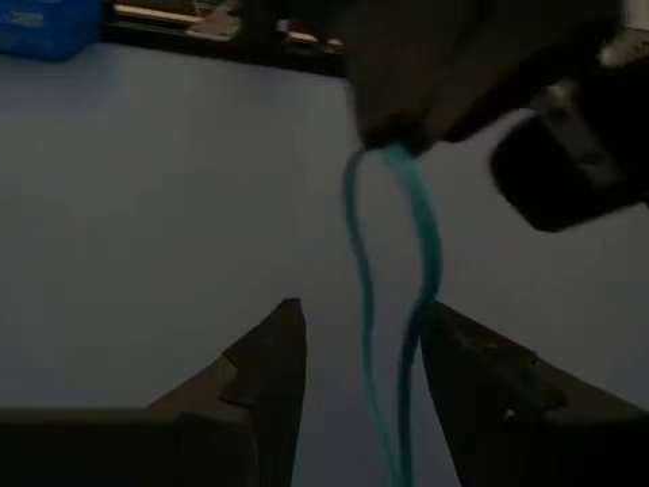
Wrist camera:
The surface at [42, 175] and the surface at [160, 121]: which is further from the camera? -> the surface at [160, 121]
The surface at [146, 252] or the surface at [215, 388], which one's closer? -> the surface at [215, 388]
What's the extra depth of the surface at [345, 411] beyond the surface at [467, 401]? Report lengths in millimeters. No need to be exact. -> about 98 mm
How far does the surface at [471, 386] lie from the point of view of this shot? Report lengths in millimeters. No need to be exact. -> about 78 mm
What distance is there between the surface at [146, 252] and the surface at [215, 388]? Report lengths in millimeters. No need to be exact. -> about 190 mm
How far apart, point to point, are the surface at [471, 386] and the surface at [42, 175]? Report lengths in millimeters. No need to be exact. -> about 294 mm
